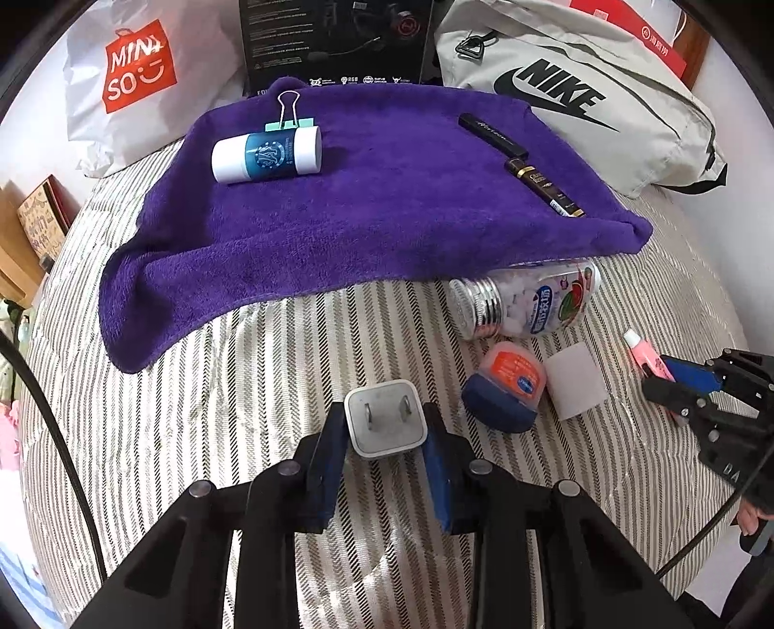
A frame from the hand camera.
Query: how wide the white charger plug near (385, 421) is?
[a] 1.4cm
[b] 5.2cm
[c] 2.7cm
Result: [c] 2.7cm
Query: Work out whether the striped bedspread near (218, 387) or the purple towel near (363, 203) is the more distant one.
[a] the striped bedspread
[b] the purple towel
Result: [b] the purple towel
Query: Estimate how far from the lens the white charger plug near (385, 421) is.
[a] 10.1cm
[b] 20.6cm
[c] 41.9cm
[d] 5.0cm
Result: [a] 10.1cm
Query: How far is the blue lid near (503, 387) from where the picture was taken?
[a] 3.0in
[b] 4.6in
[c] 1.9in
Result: [b] 4.6in
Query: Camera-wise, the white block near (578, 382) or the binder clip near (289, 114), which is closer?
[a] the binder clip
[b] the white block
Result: [b] the white block
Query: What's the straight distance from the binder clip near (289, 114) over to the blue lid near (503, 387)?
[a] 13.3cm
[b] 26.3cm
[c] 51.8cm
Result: [b] 26.3cm
